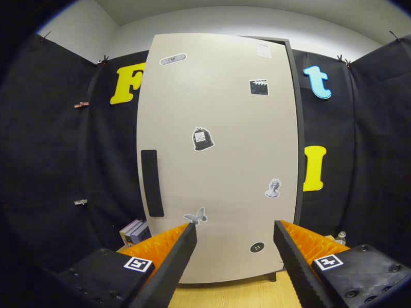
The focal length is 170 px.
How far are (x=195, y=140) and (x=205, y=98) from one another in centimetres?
8.3

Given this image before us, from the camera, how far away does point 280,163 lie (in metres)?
0.294

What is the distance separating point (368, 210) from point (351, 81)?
914 mm

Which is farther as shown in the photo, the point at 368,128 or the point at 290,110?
the point at 368,128

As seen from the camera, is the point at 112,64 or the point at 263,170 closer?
the point at 263,170

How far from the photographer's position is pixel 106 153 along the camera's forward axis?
2.844 ft

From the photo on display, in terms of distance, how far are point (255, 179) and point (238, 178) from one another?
0.108 feet

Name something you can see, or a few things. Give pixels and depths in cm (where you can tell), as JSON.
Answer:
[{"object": "small bottle", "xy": [340, 238], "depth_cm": 36.1}, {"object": "tall beige shoe cabinet", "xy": [216, 157], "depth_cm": 27.7}, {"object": "dark vertical handle", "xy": [151, 182]}]

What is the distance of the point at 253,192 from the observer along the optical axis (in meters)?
0.287

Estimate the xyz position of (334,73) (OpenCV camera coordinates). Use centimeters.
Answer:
(75.3, -57.3, 68.1)

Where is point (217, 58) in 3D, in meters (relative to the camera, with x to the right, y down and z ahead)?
(0.014, -0.206, 0.272)

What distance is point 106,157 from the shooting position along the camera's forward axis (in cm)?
86.6

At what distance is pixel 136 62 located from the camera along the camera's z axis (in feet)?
2.739

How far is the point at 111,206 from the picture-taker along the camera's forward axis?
856mm

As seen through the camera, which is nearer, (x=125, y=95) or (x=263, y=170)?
(x=263, y=170)

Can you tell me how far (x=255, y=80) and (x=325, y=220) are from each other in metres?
0.999

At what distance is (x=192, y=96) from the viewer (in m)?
0.268

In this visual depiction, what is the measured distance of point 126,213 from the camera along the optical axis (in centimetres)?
86.1
